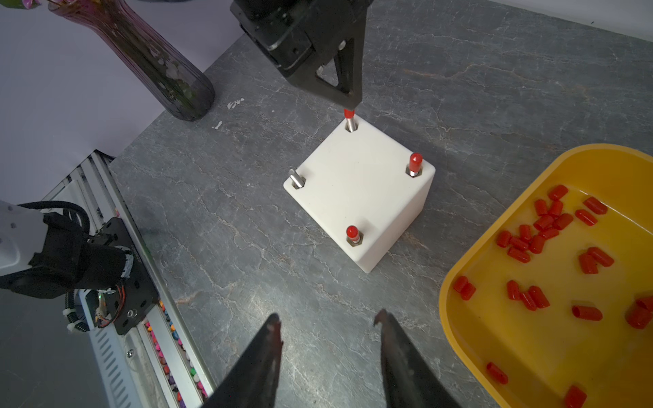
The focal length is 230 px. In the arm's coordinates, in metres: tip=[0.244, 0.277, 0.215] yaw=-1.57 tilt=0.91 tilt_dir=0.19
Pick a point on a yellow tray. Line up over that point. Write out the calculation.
Yellow tray: pixel (552, 350)
Where the gripper would land: (369, 316)
Gap right in the image: about 0.176 m
Gap up in the image: about -0.026 m
Image right, in the arm's axes = (cos(yaw), sin(yaw)) = (cos(-1.57), sin(-1.57)) = (0.001, -1.000)
Image up, in the arm's axes = (-sin(yaw), cos(yaw)) = (1.000, 0.001)
Move = gap right * image right + gap up * image up = 0.176 * (0.001, -1.000) + (-0.026) * (1.000, 0.001) = (-0.026, -0.176) m
New position = tip + move = (0.244, 0.277) + (-0.026, -0.176) = (0.218, 0.101) m
Length of the move = sqrt((-0.026)^2 + (-0.176)^2) = 0.178 m
Lined up to begin with (within 0.02 m)? 0.178 >= 0.02, so no
